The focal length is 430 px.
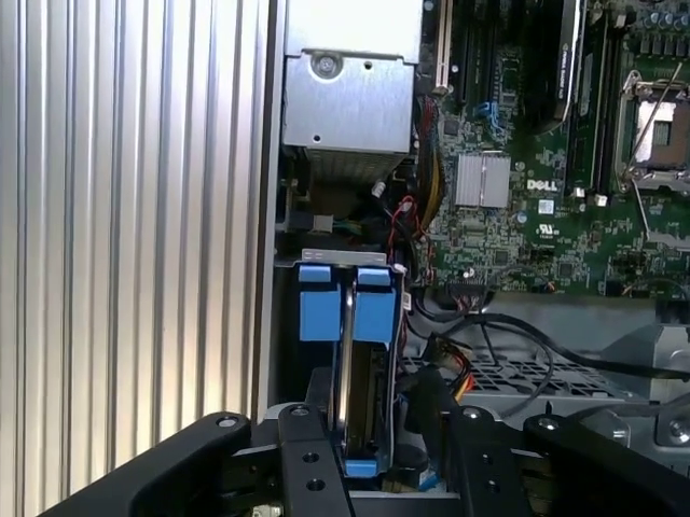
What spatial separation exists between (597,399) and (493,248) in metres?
0.14

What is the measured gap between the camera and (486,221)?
0.36 meters

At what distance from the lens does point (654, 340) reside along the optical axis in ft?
0.97

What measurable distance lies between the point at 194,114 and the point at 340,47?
8.25 inches

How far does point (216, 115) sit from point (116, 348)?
228mm

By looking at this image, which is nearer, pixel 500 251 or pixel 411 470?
pixel 411 470

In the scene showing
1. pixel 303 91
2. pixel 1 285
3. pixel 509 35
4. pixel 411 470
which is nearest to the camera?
pixel 303 91

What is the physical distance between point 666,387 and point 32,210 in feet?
1.72

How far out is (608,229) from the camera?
1.210 ft

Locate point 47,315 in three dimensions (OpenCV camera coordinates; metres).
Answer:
(-0.269, 0.046, 0.380)

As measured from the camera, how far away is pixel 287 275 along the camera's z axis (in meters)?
0.23

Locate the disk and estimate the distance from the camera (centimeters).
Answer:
[366,361], 23.4 centimeters

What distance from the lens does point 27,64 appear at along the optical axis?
35.9 centimetres

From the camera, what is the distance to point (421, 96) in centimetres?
28.5

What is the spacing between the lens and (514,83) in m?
0.35

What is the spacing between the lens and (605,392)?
1.000ft

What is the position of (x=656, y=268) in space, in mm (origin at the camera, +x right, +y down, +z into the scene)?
(274, 4, 372)

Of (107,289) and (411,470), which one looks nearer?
(411,470)
